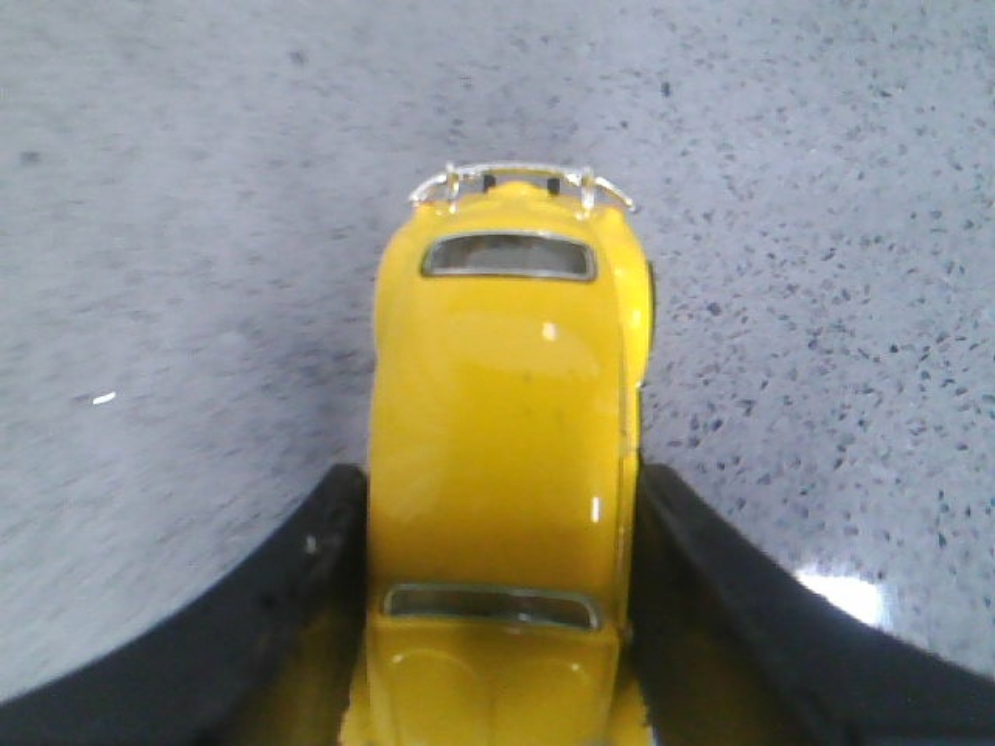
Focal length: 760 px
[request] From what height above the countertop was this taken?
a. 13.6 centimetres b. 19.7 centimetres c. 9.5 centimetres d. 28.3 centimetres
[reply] b
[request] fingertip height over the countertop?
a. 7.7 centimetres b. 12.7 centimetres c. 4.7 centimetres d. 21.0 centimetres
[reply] a
